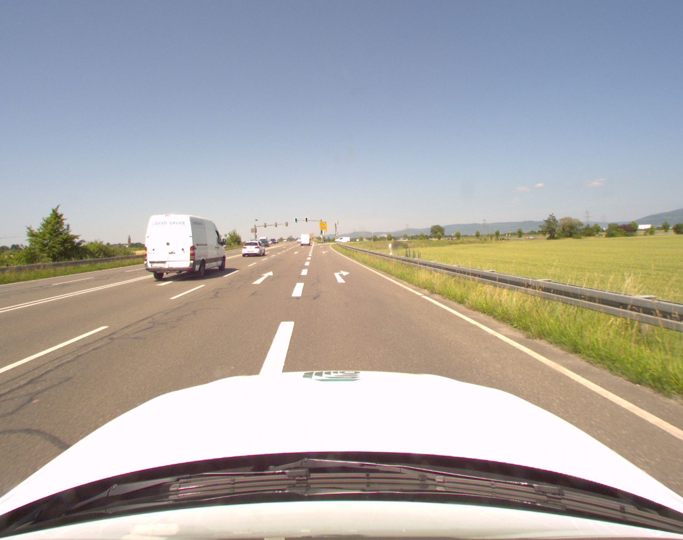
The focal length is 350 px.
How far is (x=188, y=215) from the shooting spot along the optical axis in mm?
13410

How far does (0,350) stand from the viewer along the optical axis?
501cm

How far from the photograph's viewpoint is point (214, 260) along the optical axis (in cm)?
1644

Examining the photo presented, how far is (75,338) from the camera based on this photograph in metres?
5.58

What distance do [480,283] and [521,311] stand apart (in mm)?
2505

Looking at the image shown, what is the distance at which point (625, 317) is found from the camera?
4765 mm

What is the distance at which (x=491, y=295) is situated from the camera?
7.47 meters

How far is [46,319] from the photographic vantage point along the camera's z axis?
7.05 m

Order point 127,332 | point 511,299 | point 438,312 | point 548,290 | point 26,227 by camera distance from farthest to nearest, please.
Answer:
point 26,227, point 438,312, point 511,299, point 548,290, point 127,332

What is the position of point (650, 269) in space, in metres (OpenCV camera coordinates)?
(19.20, -0.10, 22.82)

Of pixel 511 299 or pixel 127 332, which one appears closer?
pixel 127 332

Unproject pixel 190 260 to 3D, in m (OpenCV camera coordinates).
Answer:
(-5.79, -0.38, 13.19)

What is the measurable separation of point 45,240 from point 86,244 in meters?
7.36

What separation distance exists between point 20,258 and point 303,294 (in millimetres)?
26553

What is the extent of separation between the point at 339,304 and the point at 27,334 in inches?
231

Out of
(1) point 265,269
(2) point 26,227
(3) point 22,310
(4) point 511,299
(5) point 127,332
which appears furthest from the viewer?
(2) point 26,227

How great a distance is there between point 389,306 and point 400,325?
1.84 metres

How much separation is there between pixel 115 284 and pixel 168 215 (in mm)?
3367

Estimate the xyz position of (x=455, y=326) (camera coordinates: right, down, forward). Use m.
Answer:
(1.97, 0.94, 6.27)

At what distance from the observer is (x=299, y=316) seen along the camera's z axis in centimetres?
709

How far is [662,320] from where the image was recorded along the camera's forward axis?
4098 millimetres

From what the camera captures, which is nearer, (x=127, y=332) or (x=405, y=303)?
(x=127, y=332)

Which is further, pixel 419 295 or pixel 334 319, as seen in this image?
pixel 419 295
